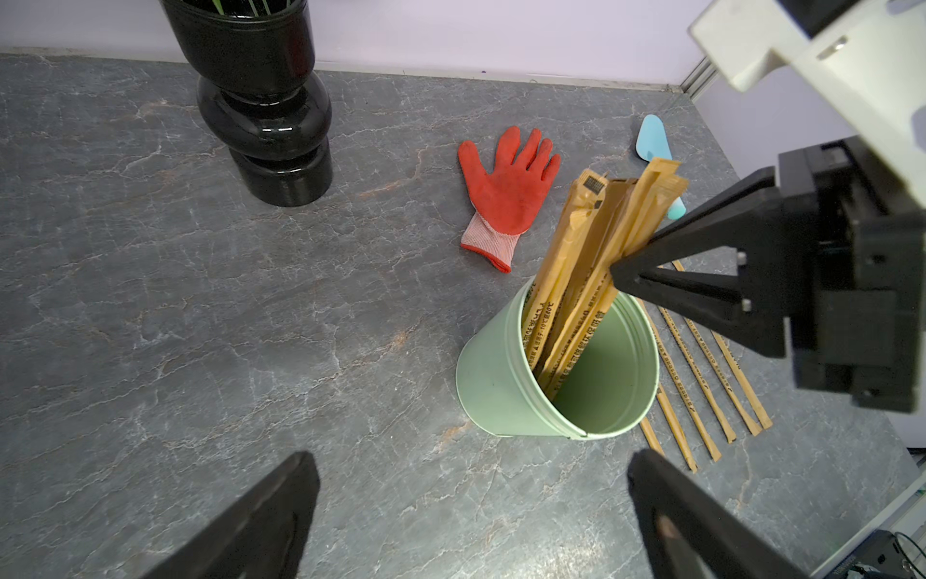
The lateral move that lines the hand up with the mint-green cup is 2.3 centimetres right.
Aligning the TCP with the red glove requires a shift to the right.
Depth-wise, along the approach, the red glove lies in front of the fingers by 37.6 centimetres.
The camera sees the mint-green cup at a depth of 22.0 centimetres.
